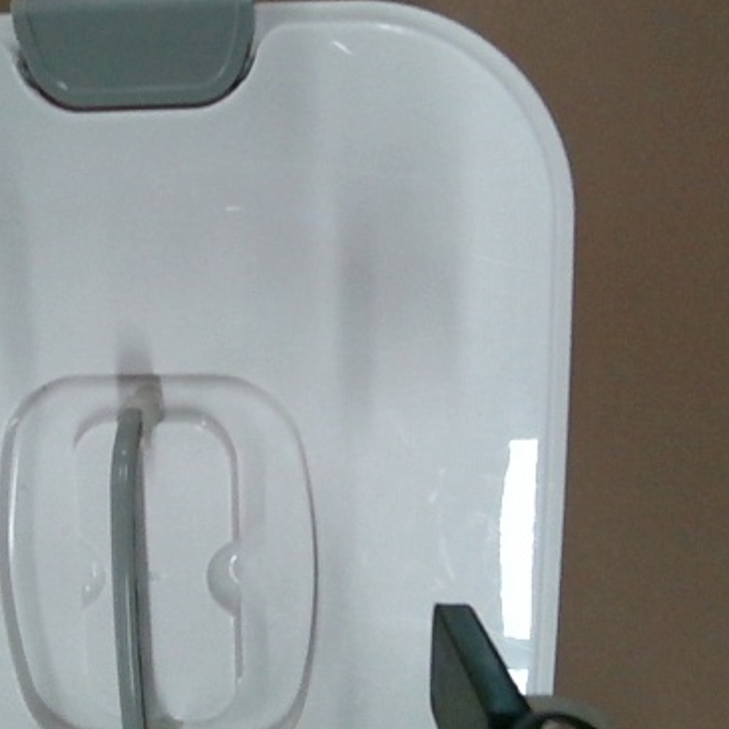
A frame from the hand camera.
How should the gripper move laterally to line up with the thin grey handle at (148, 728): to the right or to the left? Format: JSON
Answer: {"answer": "left"}
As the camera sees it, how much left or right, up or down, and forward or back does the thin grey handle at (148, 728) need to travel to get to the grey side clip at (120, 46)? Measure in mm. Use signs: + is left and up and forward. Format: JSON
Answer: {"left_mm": 1, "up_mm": 196, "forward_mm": -44}
